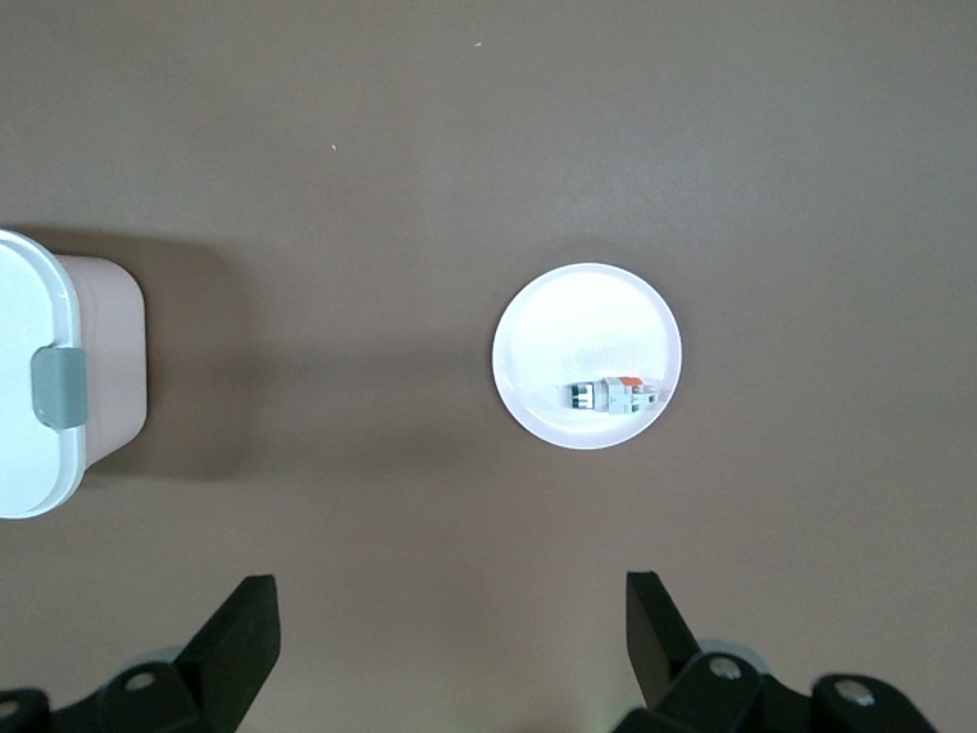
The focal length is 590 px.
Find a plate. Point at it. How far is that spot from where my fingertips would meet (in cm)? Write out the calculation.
Where the fingertips would meet: at (452, 583), depth ≈ 16.4 cm
Plate: at (588, 321), depth ≈ 58.1 cm
Ahead = object depth − fingertip depth = 58.1 − 16.4 = 41.7 cm
Right of the fingertips ≈ 10.6 cm
Down from the fingertips ≈ -10.6 cm
Straight-line distance = √(ahead² + right² + down²) = √(41.7² + 10.6² + (-10.6)²) = 44.3 cm
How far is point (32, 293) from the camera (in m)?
0.449
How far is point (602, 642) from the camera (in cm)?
64.8
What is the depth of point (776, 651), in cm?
64.0
